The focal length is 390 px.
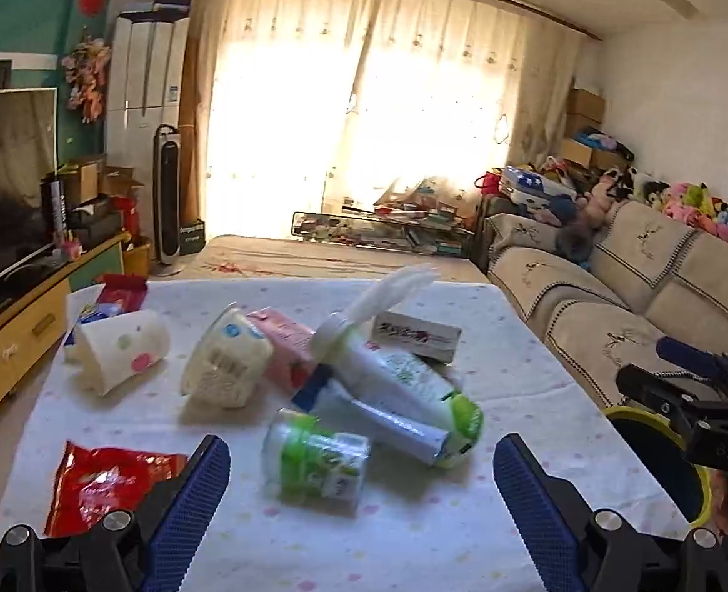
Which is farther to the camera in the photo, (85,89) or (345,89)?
(345,89)

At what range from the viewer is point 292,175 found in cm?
275.7

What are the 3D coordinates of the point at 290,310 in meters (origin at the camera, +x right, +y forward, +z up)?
(-0.091, 0.472, -0.017)

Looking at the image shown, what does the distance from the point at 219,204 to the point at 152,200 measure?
0.665 m

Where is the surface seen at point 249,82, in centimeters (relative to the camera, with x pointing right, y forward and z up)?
(-81.7, 242.3, 158.5)

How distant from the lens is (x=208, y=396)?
0.930 feet

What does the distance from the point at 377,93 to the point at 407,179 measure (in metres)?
0.695

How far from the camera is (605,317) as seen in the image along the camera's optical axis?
1.301 meters

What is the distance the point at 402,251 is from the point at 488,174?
0.912 metres

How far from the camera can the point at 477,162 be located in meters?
2.769

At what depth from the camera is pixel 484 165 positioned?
9.117ft

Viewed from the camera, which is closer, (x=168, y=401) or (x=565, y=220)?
(x=168, y=401)

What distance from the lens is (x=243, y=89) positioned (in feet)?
8.001

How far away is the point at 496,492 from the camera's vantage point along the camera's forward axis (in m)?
0.264

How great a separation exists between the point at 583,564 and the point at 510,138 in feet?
10.243

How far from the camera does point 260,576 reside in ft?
0.586

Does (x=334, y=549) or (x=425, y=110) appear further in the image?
(x=425, y=110)

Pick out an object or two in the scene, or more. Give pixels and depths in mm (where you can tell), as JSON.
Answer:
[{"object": "beige sofa", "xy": [642, 281], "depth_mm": 1605}, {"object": "small green-labelled jar", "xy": [317, 456], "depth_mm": 226}, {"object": "yellow-rimmed bin", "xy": [642, 416]}, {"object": "red wrapper", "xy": [111, 487], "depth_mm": 199}, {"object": "dotted paper cup", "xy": [124, 347], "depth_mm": 291}, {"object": "dotted cloth", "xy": [361, 587], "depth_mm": 182}]
